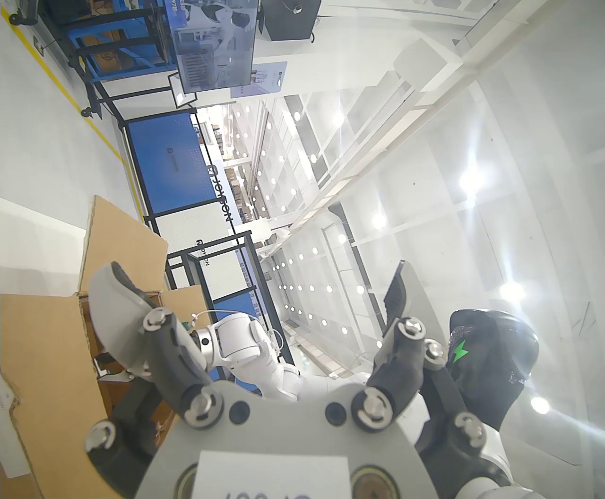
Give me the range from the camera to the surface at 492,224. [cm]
392.6 cm
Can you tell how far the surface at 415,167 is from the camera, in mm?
4866 mm
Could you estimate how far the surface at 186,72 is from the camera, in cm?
219.8 cm
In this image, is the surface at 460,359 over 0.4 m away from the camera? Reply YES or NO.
YES
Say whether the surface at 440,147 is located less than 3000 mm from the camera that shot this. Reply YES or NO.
NO
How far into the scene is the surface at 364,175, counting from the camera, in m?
5.775 m
